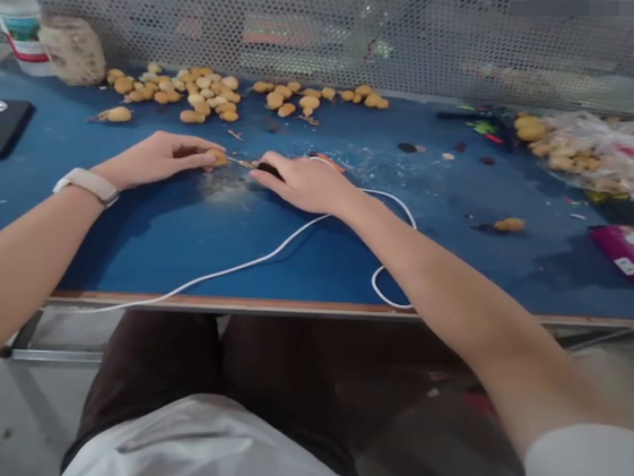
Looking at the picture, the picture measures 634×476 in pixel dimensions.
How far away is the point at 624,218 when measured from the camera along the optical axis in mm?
628

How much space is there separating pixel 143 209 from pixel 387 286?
1.007 ft

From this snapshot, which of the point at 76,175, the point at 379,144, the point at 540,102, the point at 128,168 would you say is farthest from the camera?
the point at 540,102

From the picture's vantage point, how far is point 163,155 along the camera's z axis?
39.1cm

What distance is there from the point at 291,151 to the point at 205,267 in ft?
0.950

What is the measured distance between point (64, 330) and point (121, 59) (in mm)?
1037

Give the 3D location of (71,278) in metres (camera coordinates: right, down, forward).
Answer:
(-0.248, 0.056, 0.327)

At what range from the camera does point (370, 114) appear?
662mm

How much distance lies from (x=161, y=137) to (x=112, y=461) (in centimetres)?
50.6

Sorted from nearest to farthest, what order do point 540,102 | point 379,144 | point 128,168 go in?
point 128,168, point 379,144, point 540,102

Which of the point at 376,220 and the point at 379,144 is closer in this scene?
the point at 376,220

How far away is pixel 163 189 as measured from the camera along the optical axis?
42.1 centimetres

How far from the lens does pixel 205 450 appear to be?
1.382 ft

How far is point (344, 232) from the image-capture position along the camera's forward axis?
1.466ft

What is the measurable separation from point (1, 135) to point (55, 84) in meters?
0.194

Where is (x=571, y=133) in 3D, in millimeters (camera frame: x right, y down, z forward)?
(441, -249, 686)

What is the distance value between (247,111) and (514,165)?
1.578 feet

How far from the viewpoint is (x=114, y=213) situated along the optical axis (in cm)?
38.3

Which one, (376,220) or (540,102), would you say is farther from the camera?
(540,102)

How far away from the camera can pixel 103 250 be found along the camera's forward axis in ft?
1.161

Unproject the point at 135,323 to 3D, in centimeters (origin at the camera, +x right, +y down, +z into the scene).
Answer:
(-30.3, 18.9, 56.5)

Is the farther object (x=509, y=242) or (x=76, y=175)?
(x=509, y=242)

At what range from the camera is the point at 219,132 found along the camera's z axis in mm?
515
